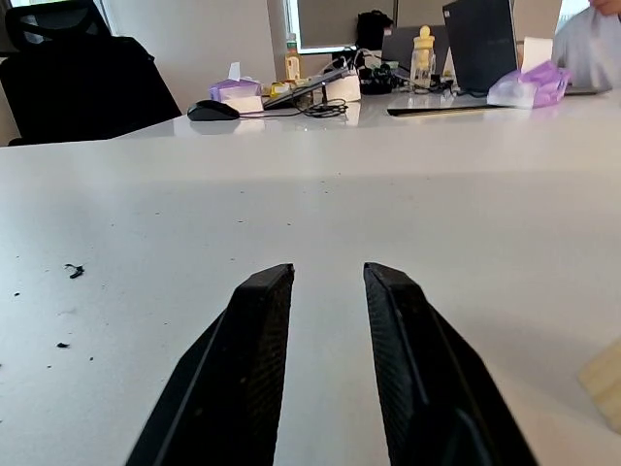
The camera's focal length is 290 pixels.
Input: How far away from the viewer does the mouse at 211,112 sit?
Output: Maybe 631 millimetres.
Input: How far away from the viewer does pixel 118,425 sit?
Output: Maybe 99 millimetres.
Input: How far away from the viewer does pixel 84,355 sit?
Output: Maybe 125 millimetres.
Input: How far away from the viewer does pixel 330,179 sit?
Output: Maybe 281 millimetres.
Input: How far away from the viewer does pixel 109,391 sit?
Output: Maybe 110 millimetres.
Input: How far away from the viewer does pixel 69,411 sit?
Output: Maybe 104 millimetres.
